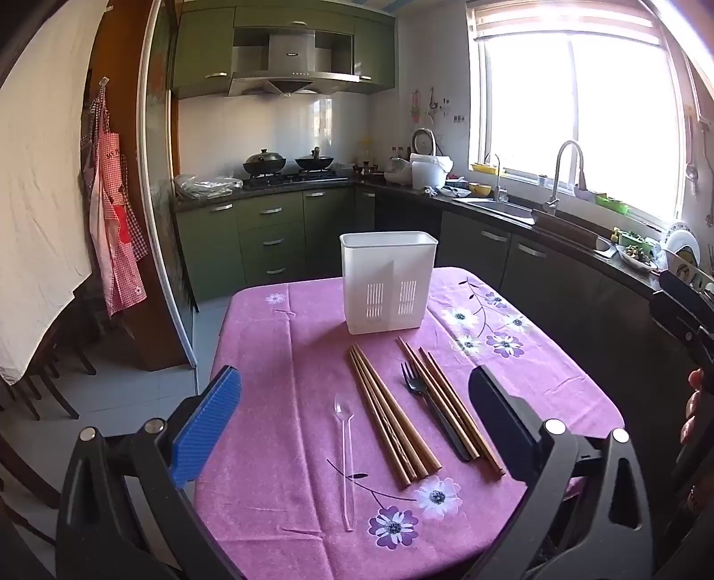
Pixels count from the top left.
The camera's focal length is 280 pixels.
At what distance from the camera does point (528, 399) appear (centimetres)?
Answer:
~31.1 cm
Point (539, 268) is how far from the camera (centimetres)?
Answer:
~83.6 cm
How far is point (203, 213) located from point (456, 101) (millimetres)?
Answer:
~1855 mm
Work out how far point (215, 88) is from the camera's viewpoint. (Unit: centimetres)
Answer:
~139.0 cm
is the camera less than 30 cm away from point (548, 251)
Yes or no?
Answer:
no
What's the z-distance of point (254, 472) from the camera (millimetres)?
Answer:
~236 mm
